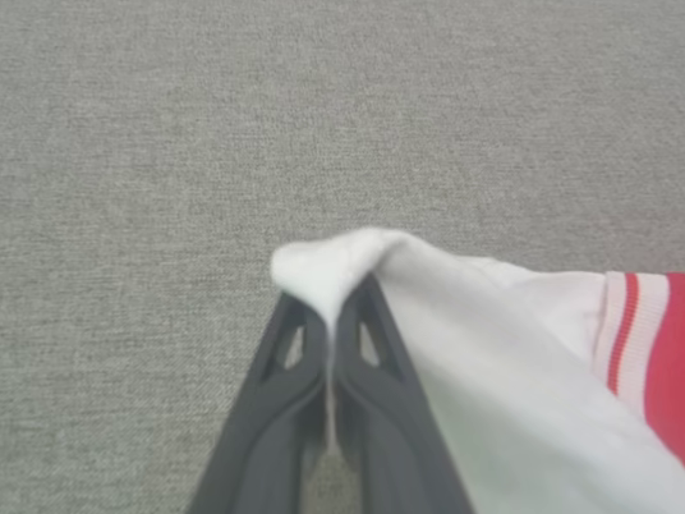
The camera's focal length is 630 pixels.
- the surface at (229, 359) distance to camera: 173 mm
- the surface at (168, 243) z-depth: 196 mm
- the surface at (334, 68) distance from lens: 262 mm
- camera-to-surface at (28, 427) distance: 158 mm
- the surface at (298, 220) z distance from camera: 205 mm
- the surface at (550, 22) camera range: 308 mm
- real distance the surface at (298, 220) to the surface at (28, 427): 97 mm
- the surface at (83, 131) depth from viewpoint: 224 mm
